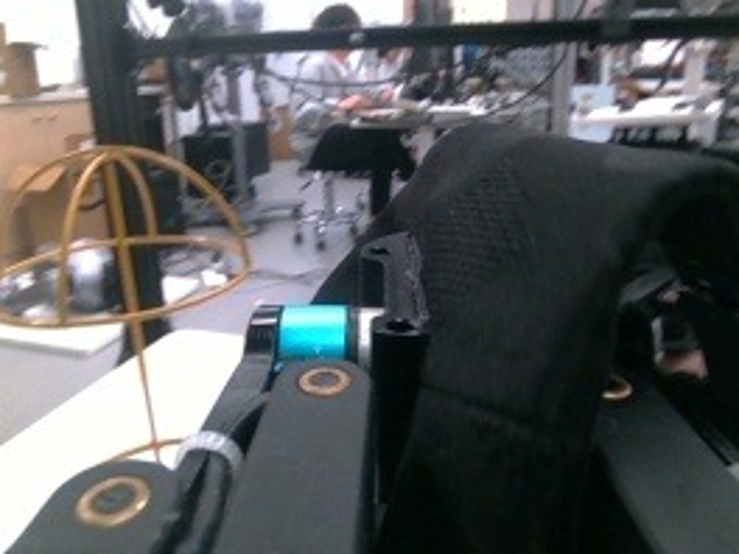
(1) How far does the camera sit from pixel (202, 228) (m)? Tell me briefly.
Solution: Pixel (202, 228) sits about 3.68 m away.
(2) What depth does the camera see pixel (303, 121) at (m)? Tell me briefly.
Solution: Around 2.93 m.
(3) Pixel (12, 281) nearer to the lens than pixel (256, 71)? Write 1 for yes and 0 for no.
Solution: 1
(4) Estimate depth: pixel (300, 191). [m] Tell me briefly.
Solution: 4.17 m.
